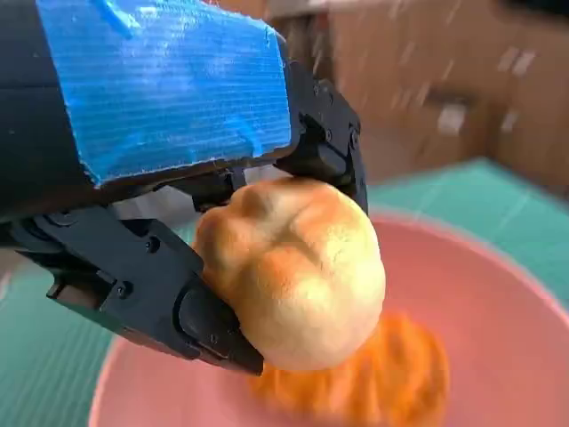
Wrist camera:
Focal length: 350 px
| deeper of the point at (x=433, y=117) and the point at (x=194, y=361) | The point at (x=433, y=117) |
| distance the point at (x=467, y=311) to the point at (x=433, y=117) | 198.8 centimetres |
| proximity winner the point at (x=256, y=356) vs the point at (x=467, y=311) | The point at (x=256, y=356) |
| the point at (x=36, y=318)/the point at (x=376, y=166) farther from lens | The point at (x=376, y=166) |
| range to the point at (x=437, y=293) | 21.3 centimetres |
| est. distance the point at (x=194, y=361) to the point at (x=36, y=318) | 22.6 centimetres |
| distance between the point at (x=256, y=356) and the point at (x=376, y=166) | 204.3 centimetres |
